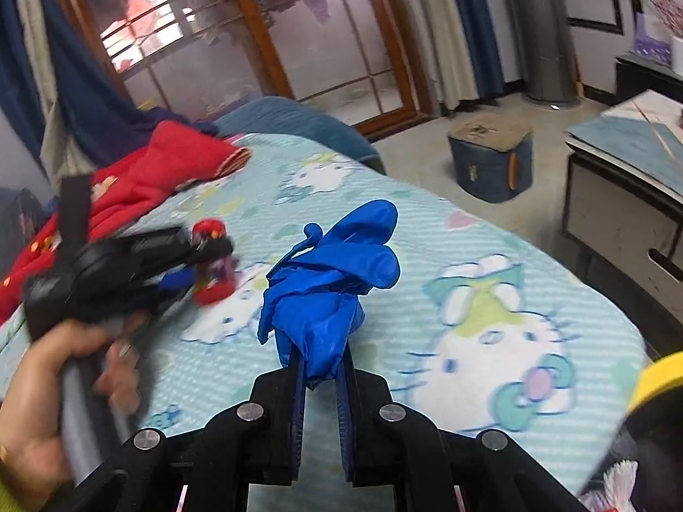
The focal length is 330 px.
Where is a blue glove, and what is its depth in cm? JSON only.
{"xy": [311, 307], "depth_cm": 11.1}
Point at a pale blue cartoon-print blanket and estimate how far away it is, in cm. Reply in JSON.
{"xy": [486, 334], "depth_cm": 15.4}
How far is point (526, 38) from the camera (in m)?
1.38
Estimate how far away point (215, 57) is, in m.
1.43
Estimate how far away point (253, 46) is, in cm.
143.9
